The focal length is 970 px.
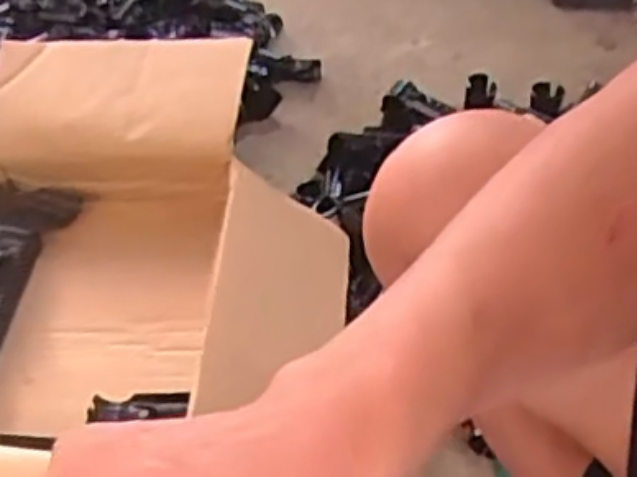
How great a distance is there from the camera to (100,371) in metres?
0.807

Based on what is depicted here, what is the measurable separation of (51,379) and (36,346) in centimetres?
4.9

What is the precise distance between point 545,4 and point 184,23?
543 millimetres

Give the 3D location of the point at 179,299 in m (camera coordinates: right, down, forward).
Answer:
(-0.122, 0.053, 0.854)

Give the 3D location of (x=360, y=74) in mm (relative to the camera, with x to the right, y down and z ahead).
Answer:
(55, -217, 1263)

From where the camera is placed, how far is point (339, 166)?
1.013 meters

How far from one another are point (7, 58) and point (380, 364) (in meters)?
0.755

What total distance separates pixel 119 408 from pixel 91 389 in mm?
34

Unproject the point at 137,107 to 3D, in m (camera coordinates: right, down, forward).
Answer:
(-0.170, -0.123, 0.904)

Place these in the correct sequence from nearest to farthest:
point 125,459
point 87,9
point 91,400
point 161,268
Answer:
1. point 125,459
2. point 91,400
3. point 161,268
4. point 87,9

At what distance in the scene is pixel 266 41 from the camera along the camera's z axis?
1278 mm

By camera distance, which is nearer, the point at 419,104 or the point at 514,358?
the point at 514,358

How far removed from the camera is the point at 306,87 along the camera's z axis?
1222mm

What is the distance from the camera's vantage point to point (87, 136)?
90.3cm

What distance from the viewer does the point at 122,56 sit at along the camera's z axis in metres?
0.951

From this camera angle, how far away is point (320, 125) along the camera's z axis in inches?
46.78

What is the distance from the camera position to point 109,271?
909mm

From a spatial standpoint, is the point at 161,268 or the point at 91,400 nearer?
the point at 91,400

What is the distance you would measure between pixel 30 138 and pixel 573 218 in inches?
25.72

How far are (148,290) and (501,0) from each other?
80.7 centimetres

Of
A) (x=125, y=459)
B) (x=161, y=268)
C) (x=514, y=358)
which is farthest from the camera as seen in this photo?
(x=161, y=268)

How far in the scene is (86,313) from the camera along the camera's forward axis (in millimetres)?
864

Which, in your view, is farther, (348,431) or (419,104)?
(419,104)
